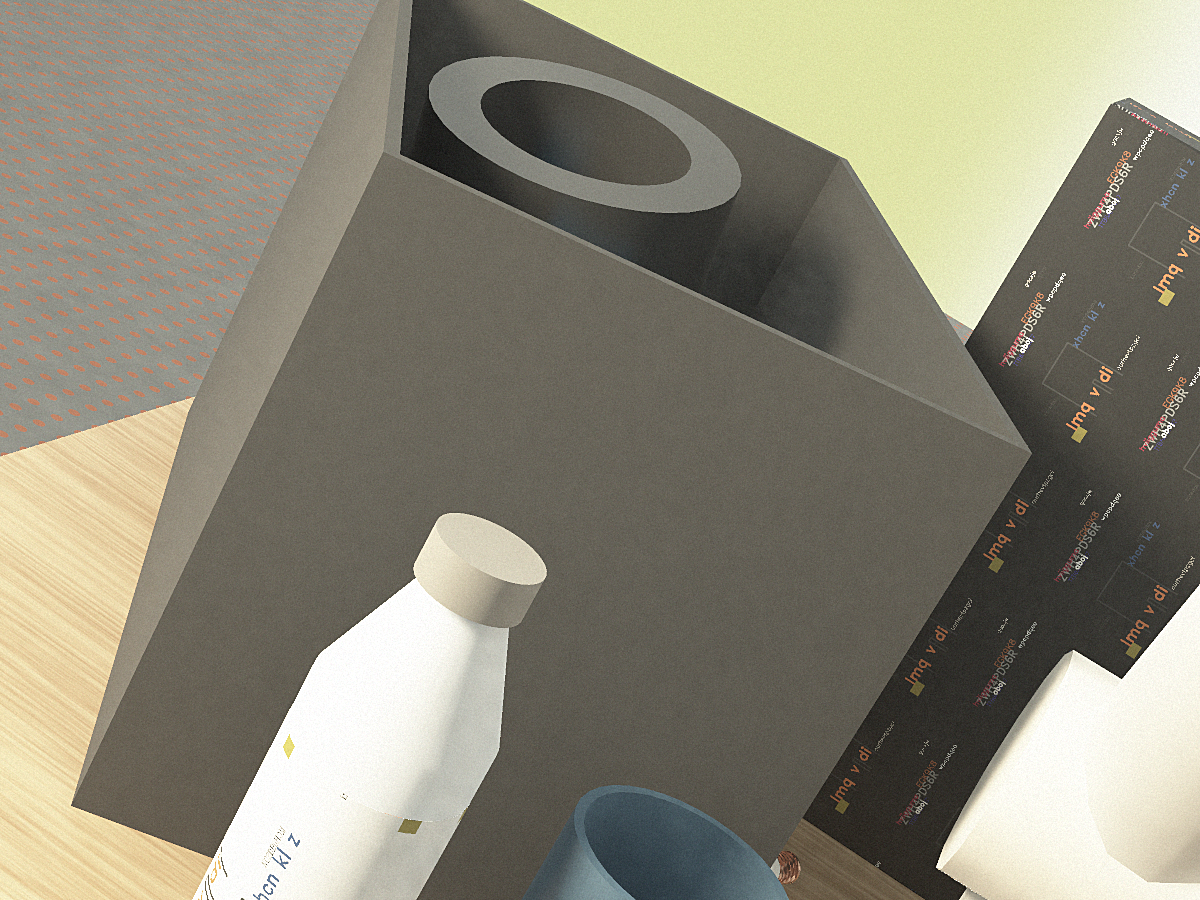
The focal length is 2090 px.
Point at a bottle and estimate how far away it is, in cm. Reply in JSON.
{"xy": [387, 733], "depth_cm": 50.1}
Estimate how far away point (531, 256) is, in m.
0.554
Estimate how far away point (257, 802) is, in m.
0.524
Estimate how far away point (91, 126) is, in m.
3.331
